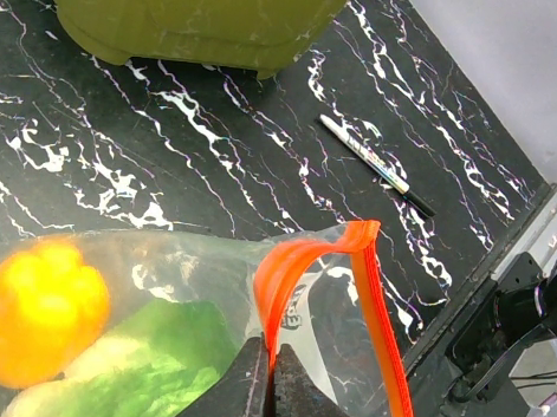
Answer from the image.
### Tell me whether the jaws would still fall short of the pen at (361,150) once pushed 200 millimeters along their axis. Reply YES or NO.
YES

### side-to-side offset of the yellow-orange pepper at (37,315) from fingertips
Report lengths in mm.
126 millimeters left

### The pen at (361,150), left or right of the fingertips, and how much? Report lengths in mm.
88 millimeters right

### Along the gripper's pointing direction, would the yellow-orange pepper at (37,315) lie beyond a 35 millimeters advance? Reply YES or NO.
YES

